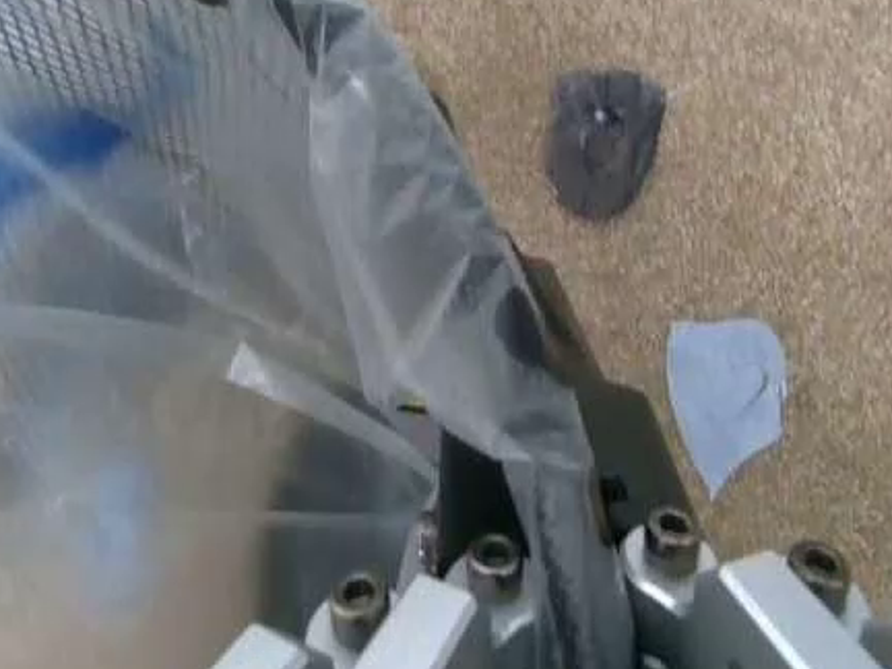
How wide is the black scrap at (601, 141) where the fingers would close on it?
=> The breadth of the black scrap at (601, 141) is about 5.3 cm.
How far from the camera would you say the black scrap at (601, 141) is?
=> In camera coordinates, the black scrap at (601, 141) has a depth of 33.1 cm.
